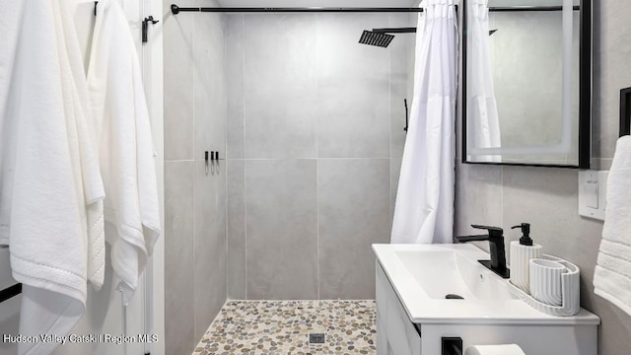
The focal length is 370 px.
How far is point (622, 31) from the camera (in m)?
0.83
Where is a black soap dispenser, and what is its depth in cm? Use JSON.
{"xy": [523, 257], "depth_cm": 99.7}
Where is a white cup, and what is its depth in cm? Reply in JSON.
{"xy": [546, 281], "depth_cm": 90.2}
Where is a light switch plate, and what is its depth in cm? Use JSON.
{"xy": [593, 193], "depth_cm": 89.2}
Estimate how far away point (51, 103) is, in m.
0.78
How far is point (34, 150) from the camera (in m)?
0.77
